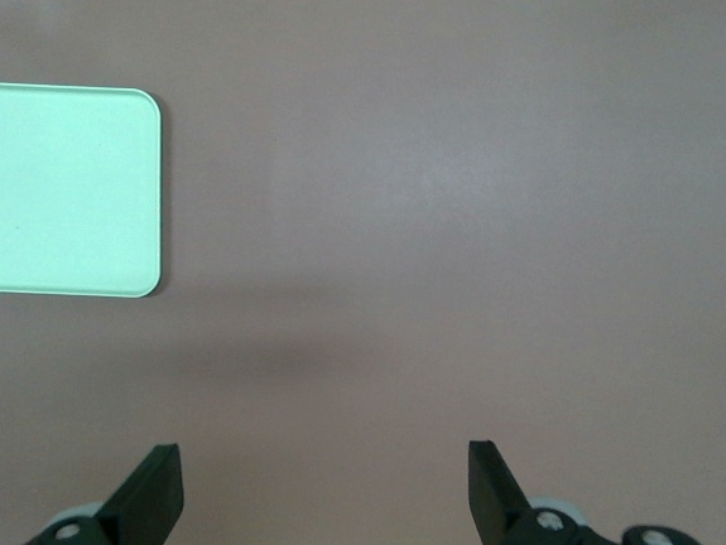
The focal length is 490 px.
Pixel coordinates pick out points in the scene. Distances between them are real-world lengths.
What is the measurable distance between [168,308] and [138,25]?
362 millimetres

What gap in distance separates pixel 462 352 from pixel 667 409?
29.4cm

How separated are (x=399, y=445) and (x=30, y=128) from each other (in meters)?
0.64

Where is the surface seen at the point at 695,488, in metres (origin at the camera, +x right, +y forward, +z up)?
(0.464, 0.681, -0.303)

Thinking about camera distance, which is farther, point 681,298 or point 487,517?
point 681,298

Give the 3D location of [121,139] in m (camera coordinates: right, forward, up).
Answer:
(-0.310, 0.621, 0.171)

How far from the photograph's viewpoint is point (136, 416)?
666mm

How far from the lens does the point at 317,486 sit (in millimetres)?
678

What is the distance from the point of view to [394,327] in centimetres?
65.3

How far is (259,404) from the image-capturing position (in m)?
0.66

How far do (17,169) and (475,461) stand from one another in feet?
2.32

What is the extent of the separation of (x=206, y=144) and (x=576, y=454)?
65.0 centimetres

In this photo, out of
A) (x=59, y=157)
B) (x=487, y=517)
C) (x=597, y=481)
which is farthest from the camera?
(x=597, y=481)

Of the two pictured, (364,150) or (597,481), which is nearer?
(364,150)

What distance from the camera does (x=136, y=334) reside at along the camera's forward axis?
653mm

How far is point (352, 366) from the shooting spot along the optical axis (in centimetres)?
65.9

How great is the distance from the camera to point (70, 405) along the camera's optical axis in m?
0.66

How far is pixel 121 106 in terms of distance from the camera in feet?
2.02

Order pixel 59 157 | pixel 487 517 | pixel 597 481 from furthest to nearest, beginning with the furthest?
1. pixel 597 481
2. pixel 59 157
3. pixel 487 517

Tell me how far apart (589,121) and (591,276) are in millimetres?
200

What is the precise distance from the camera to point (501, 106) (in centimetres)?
62.0

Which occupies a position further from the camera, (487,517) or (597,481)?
(597,481)

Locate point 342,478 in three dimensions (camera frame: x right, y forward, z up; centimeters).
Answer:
(-2.8, 67.7, -28.7)
